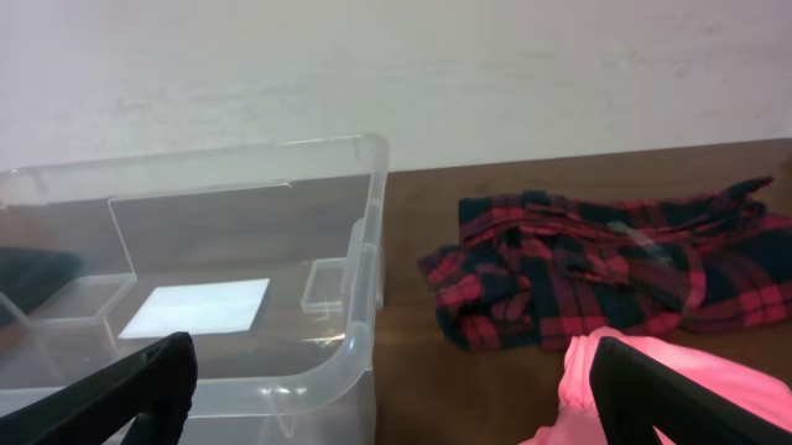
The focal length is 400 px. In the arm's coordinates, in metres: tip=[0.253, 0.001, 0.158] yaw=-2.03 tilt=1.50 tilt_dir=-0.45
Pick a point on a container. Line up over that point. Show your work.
Container: at (360, 249)
Going straight down, the gripper lands: below the picture
Gap right in the picture ≈ -0.024 m
Gap up in the picture ≈ 0.115 m
Picture right, in the arm's axes = (cos(yaw), sin(yaw)) = (cos(-2.03), sin(-2.03)) = (-0.443, -0.896)
Picture up, in the arm's axes = (-sin(yaw), cos(yaw)) = (0.896, -0.443)
Move = gap right × picture right + gap up × picture up = -0.024 × (-0.443, -0.896) + 0.115 × (0.896, -0.443) = (0.114, -0.029) m
Target = tip + move = (0.253, 0.001) + (0.114, -0.029) = (0.367, -0.028) m
Distance to move = √(0.114² + (-0.029)²) = 0.118 m
Lined up before moving (within 0.02 m)? 0.118 ≥ 0.02, so no
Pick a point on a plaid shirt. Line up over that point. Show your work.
Plaid shirt: at (594, 265)
Going straight down, the gripper lands: below the picture
Gap right in the picture ≈ 0.135 m
Gap up in the picture ≈ 0.183 m
Picture right, in the arm's axes = (cos(yaw), sin(yaw)) = (cos(-2.03), sin(-2.03)) = (-0.443, -0.896)
Picture up, in the arm's axes = (-sin(yaw), cos(yaw)) = (0.896, -0.443)
Move = gap right × picture right + gap up × picture up = 0.135 × (-0.443, -0.896) + 0.183 × (0.896, -0.443) = (0.104, -0.202) m
Target = tip + move = (0.253, 0.001) + (0.104, -0.202) = (0.357, -0.201) m
Distance to move = √(0.104² + (-0.202)²) = 0.227 m
Lined up before moving (within 0.02 m)? 0.227 ≥ 0.02, so no
